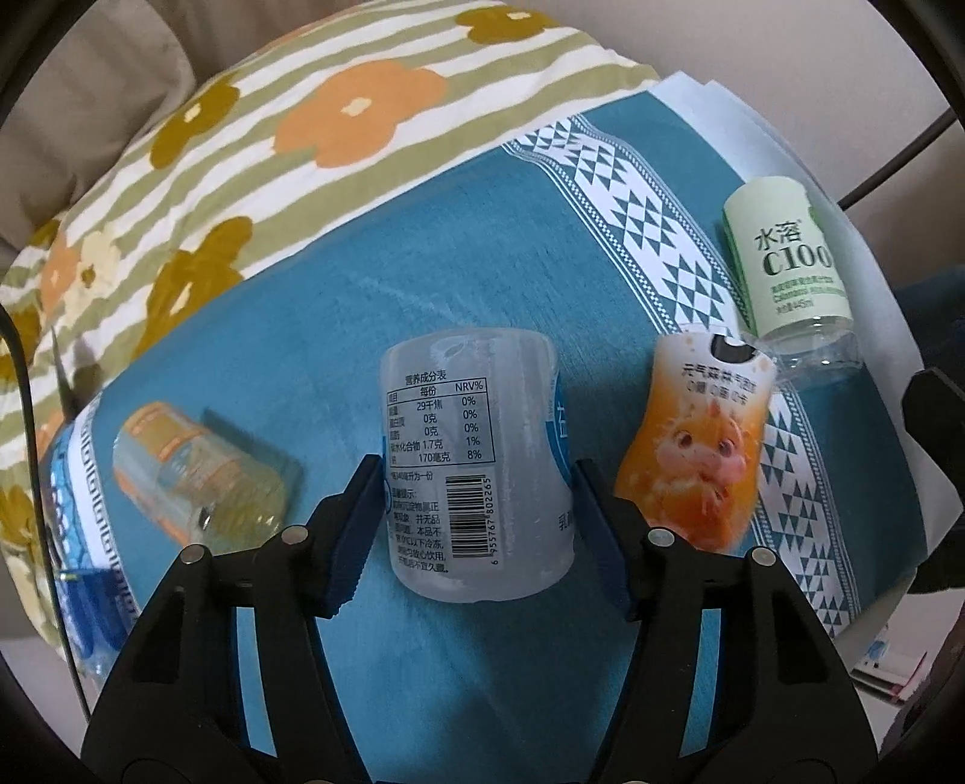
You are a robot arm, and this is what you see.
What distance is the barcode label from the camera at? Round it. About 0.09 m from the camera.
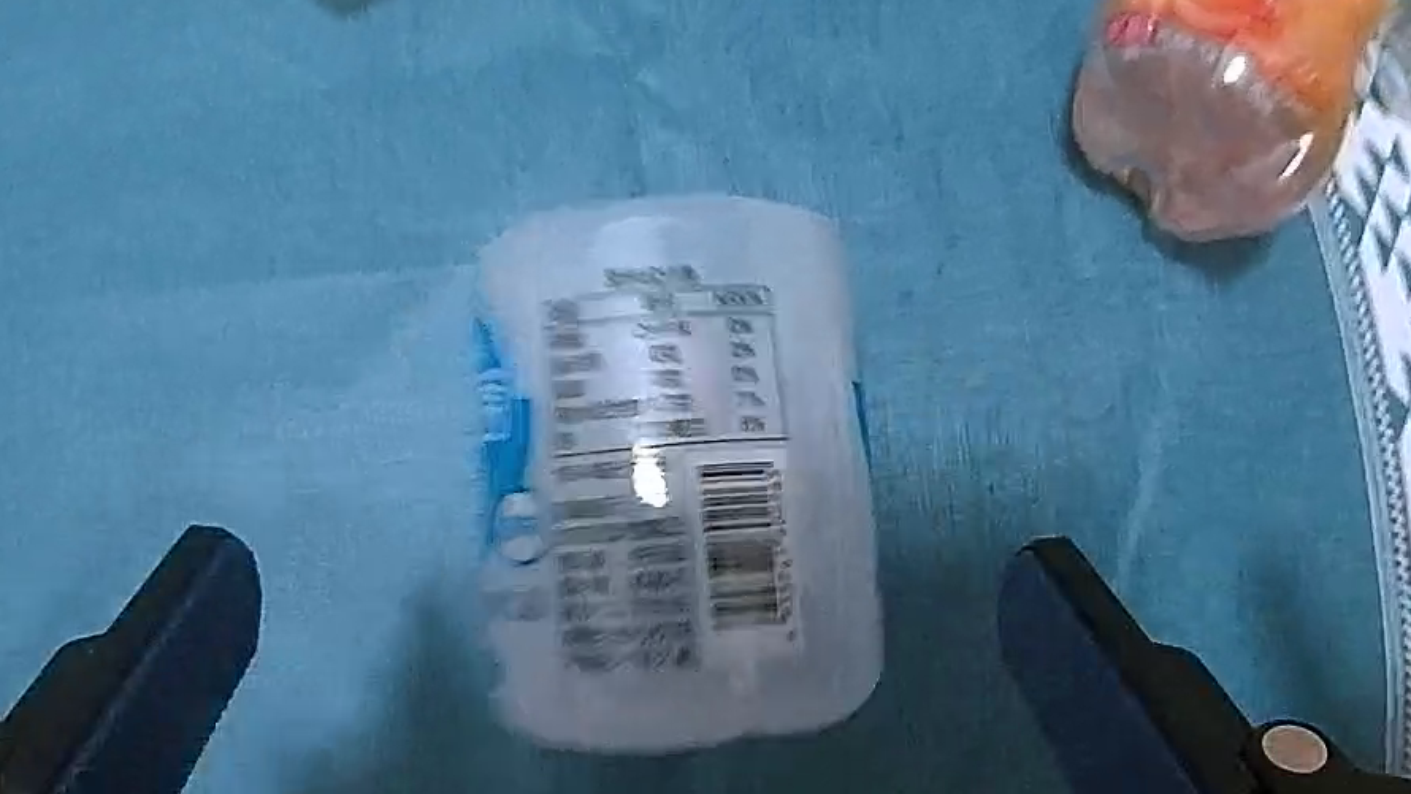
What distance is the white bottle near (680, 544) from the camera at? Round it. About 0.12 m from the camera.
